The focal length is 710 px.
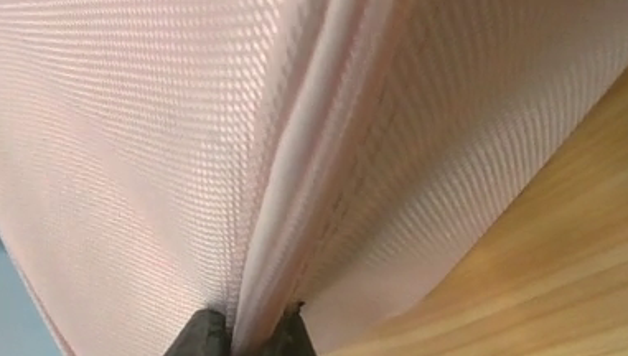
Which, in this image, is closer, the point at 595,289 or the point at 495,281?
the point at 595,289

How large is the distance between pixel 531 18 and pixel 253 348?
0.07 m

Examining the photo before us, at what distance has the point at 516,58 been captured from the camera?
12.0 cm

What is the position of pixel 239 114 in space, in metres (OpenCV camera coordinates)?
(-0.011, -0.009, 0.105)

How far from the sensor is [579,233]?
0.553ft

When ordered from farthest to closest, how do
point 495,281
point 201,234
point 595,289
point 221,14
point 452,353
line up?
point 452,353, point 495,281, point 595,289, point 201,234, point 221,14

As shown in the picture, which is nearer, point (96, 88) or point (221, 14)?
point (221, 14)

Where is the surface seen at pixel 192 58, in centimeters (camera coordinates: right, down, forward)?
(-1.9, -1.8, 10.9)

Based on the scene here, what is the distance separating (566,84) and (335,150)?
59 mm

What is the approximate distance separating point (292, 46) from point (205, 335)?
0.05 m

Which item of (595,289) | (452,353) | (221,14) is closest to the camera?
(221,14)

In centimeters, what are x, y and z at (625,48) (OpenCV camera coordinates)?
(5.8, -2.4, 14.0)

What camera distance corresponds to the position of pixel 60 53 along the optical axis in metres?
0.14

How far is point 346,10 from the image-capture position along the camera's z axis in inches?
3.50

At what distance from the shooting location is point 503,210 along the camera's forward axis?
0.607ft

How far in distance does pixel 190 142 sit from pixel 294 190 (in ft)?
0.07

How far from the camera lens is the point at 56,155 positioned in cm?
16.2

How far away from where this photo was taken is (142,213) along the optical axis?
14.2 centimetres

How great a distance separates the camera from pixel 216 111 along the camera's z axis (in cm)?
10.9

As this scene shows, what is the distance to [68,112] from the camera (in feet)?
0.49

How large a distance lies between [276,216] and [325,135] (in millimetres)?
17
